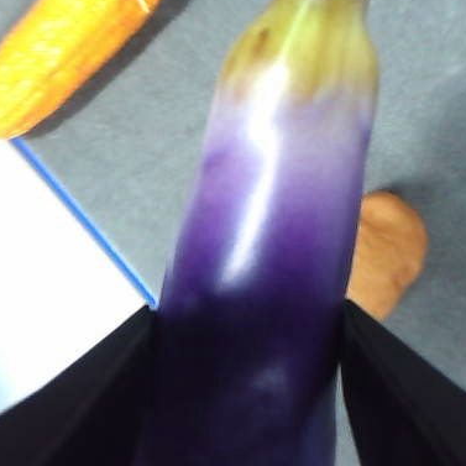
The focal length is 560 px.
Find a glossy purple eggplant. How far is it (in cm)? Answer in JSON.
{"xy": [265, 265], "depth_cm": 10.2}
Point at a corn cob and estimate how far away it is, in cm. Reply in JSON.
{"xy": [67, 33], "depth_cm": 28.9}
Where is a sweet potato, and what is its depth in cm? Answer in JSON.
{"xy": [391, 251], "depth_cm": 26.5}
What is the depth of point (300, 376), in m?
0.104
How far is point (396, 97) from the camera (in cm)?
31.6
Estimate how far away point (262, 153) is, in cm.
10.5
